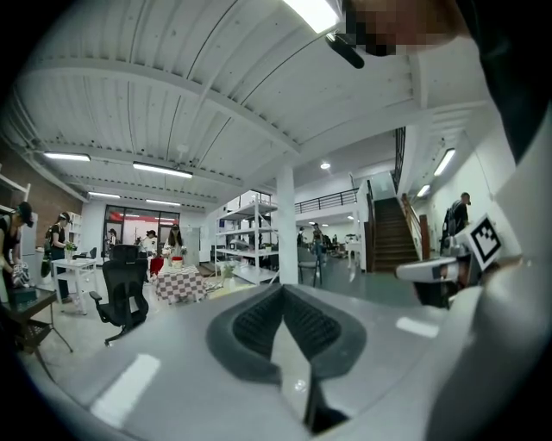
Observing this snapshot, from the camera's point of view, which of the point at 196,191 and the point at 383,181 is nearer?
the point at 196,191

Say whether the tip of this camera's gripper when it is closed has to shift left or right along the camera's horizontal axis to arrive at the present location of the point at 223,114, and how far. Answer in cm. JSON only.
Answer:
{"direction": "left", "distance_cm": 75.5}

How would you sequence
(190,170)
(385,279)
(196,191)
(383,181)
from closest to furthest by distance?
(385,279), (190,170), (196,191), (383,181)

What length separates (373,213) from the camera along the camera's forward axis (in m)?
4.375

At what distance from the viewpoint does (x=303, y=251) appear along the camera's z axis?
231.5cm

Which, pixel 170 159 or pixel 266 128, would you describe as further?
pixel 170 159

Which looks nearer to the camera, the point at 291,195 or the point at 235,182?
the point at 291,195

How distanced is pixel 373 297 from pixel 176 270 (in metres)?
3.063

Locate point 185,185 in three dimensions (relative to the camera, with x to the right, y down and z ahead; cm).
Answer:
(-283.6, -104.3, 341.4)

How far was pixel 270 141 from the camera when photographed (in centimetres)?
205.7

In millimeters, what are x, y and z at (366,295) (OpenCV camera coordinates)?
(1391, 1219, 1668)

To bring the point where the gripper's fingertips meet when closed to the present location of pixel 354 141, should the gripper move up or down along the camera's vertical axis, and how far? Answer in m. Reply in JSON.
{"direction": "up", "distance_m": 1.186}

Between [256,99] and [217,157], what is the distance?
148.0 centimetres

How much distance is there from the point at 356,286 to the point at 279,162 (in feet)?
9.388

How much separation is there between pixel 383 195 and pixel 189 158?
892.7 cm

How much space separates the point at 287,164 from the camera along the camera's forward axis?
7.700 ft

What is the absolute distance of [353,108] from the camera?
1.295m

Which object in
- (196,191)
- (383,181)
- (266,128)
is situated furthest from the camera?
(383,181)

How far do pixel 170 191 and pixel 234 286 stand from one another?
13.977 ft

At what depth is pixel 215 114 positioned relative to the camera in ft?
4.553

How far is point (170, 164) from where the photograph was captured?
2182 millimetres

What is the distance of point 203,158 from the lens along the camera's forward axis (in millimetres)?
2296

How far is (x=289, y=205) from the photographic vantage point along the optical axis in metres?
2.273

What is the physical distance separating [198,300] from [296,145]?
2.962m

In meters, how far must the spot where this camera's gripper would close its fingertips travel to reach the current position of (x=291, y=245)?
2.121

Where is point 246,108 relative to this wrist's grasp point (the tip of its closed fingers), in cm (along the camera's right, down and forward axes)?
(-42.5, -147.7, 123.3)

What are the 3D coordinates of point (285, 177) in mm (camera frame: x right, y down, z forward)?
(132, -773, 2327)
